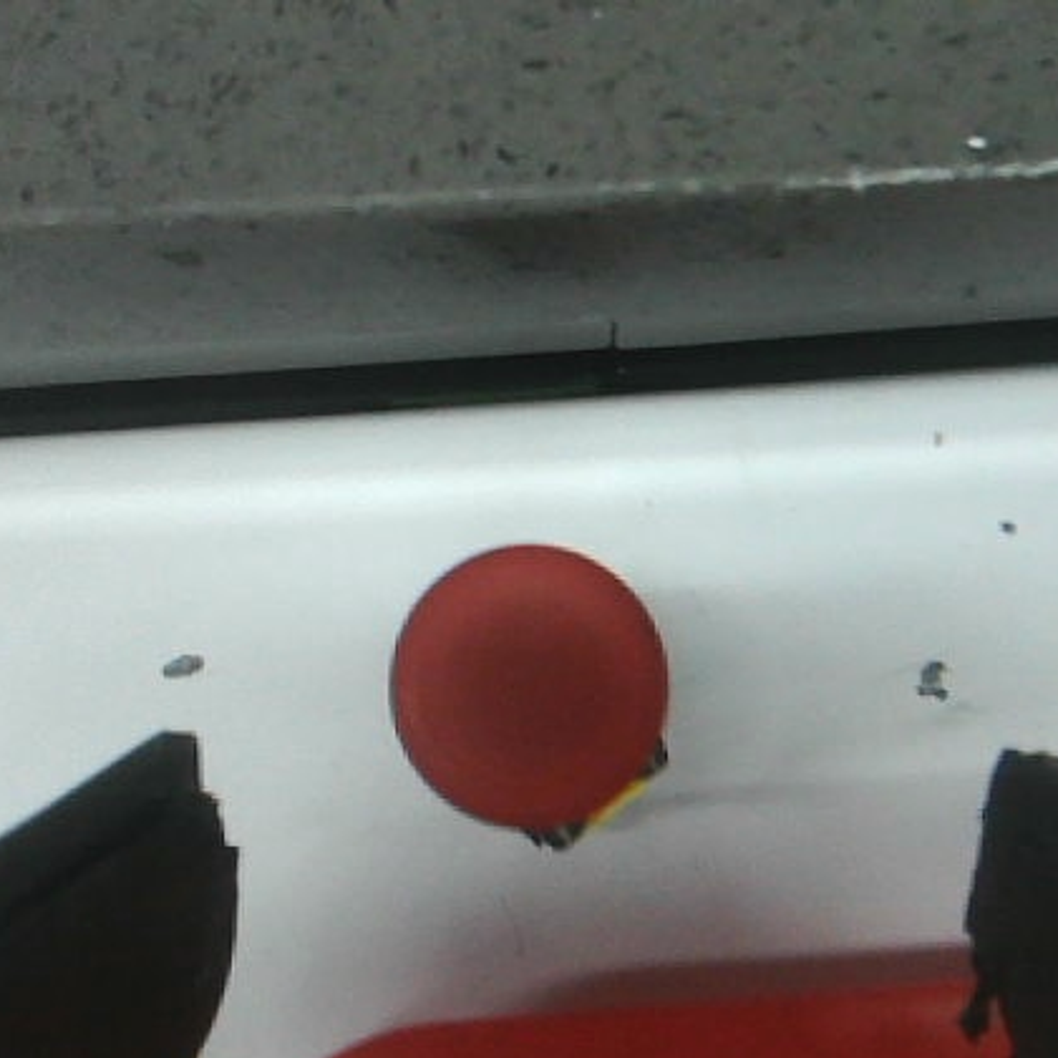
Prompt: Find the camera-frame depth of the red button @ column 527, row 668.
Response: about 172 mm

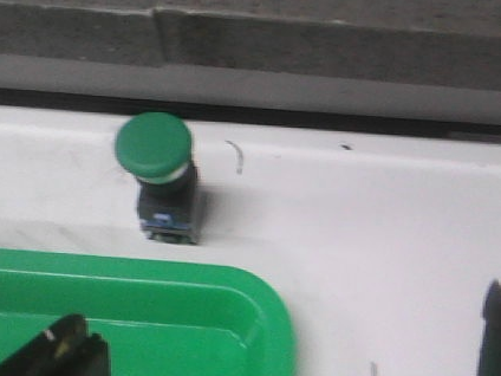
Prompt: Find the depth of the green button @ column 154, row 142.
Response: about 277 mm

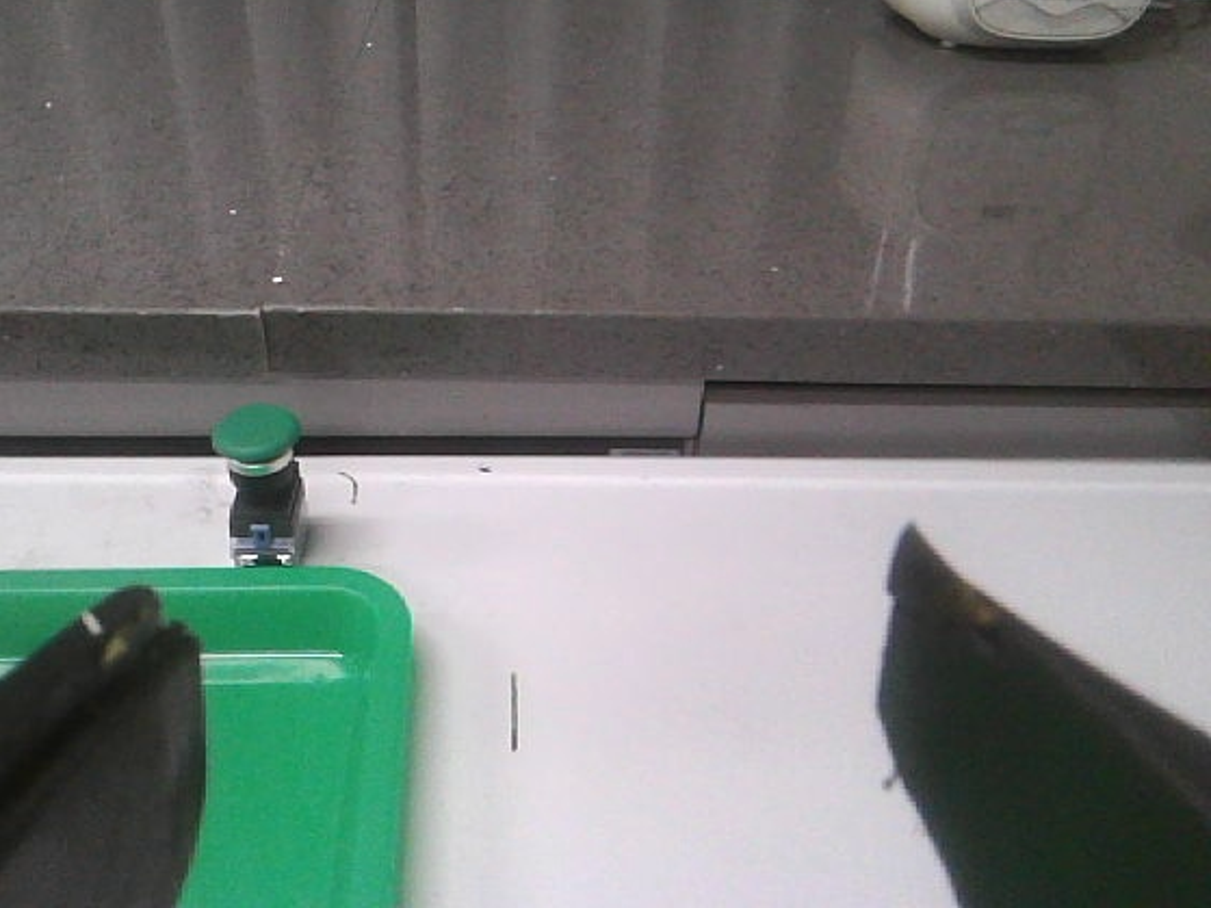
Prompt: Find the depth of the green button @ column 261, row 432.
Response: about 470 mm

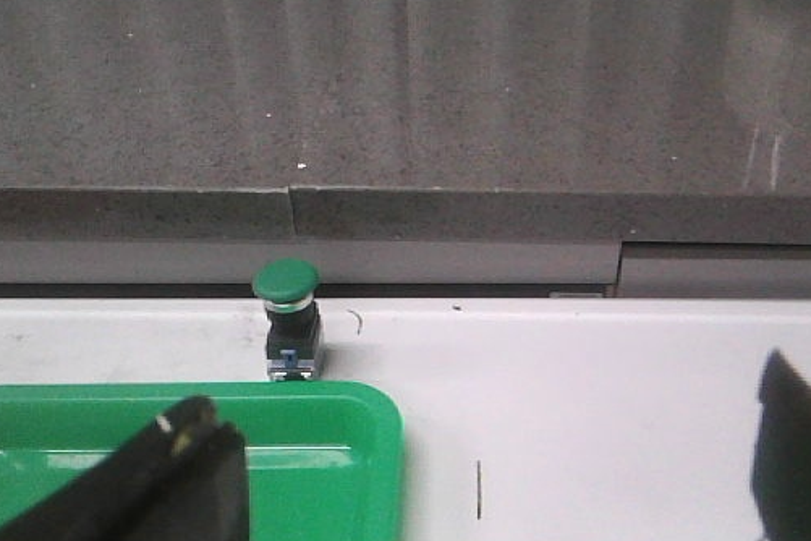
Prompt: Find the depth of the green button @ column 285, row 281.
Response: about 469 mm

